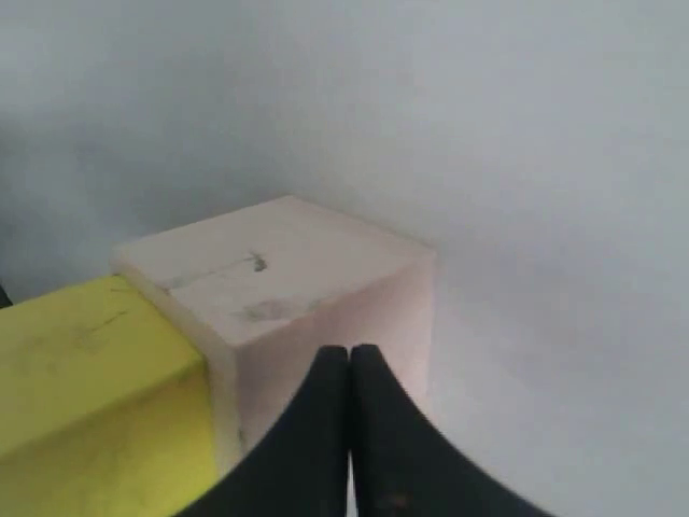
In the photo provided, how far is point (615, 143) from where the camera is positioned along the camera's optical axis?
0.133 meters

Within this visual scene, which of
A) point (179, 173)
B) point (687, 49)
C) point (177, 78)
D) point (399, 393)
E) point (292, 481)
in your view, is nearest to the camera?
point (292, 481)

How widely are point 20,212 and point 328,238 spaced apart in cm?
62.4

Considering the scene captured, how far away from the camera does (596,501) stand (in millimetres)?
165

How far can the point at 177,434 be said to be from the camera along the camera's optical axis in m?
0.151

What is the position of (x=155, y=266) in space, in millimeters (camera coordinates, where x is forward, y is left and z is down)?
(180, 63, 10)

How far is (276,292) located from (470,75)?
87mm

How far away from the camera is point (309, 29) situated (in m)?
0.202

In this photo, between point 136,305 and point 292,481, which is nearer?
point 292,481

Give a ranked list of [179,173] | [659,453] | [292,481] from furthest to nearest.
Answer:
1. [179,173]
2. [659,453]
3. [292,481]

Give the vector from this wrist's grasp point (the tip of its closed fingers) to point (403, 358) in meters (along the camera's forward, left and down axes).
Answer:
(0.073, -0.020, 0.010)

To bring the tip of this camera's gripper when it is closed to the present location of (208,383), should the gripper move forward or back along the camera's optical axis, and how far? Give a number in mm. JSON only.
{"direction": "forward", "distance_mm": 32}

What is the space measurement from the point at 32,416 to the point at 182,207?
8.15 inches

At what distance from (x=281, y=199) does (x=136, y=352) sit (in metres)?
0.104

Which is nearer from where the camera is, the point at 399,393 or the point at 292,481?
the point at 292,481

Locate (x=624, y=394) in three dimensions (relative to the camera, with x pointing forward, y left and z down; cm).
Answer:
(14.9, -7.8, 4.4)

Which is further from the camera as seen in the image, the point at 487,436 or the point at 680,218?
the point at 487,436

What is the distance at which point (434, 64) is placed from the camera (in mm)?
166

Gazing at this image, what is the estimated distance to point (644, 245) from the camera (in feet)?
0.440

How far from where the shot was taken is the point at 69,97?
42.1cm

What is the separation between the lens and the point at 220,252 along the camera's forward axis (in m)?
0.189

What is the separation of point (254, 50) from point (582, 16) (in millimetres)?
142

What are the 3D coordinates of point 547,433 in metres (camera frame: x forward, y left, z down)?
(0.172, -0.066, 0.063)

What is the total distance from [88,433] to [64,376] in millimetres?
19

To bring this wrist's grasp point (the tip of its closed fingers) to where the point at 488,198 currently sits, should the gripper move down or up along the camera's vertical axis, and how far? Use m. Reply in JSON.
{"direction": "up", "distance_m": 0.045}

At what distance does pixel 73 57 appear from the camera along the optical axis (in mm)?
390

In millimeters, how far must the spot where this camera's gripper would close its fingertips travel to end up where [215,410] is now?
55
